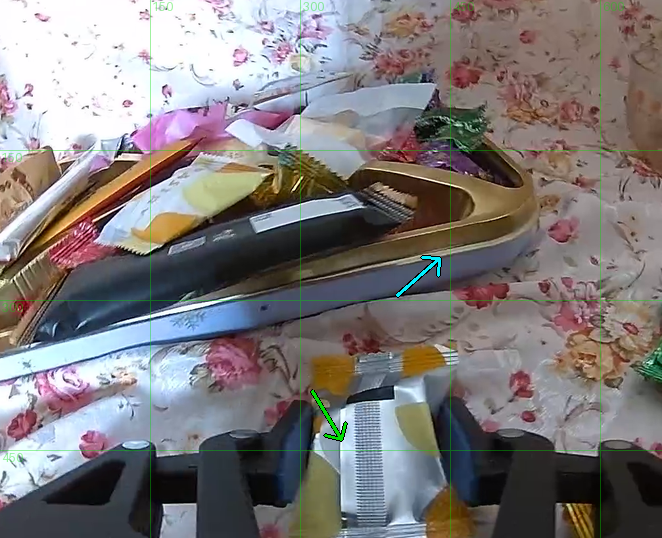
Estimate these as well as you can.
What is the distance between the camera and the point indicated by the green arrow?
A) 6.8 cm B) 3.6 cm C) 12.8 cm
C)
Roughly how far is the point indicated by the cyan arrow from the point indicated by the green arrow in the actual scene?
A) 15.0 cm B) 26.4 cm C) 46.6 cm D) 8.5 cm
D)
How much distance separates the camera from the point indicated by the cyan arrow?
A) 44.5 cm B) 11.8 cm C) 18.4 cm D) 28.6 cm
C)
